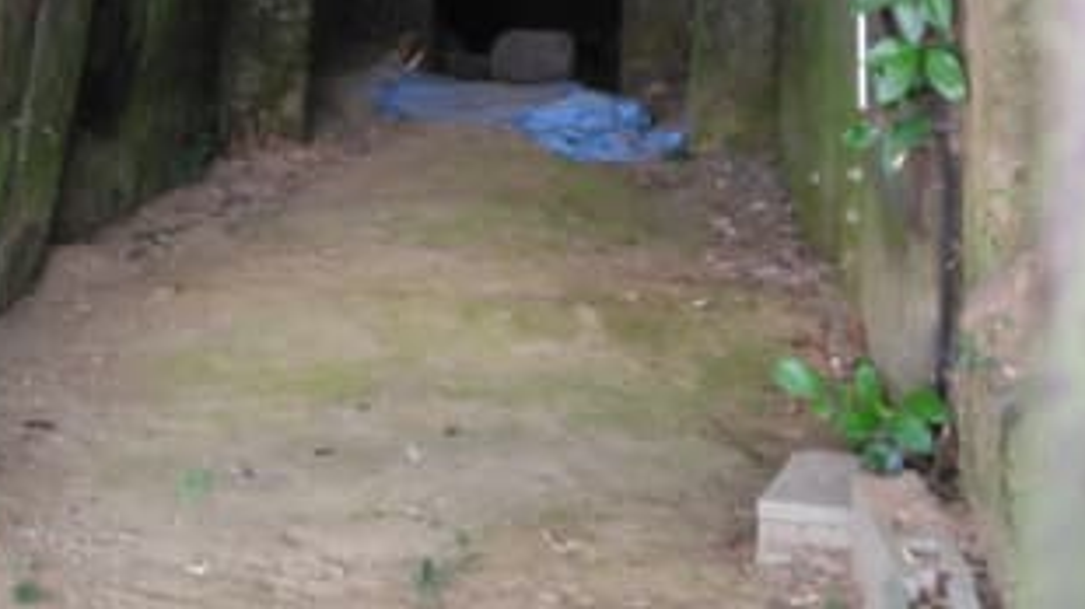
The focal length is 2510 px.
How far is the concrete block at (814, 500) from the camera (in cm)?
418.0
